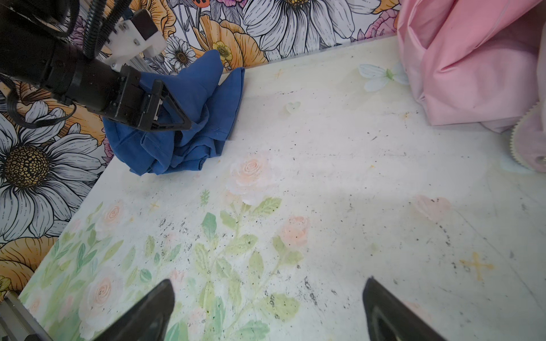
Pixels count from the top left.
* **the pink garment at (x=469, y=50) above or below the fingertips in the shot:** Above.
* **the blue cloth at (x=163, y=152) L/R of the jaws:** Left.
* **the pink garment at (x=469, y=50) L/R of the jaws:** Right.
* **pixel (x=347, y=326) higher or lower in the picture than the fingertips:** Lower.
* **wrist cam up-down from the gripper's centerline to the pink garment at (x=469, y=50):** Up by 11 centimeters.
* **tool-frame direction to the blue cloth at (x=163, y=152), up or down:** Down.
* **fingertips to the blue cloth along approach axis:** 29 centimeters.
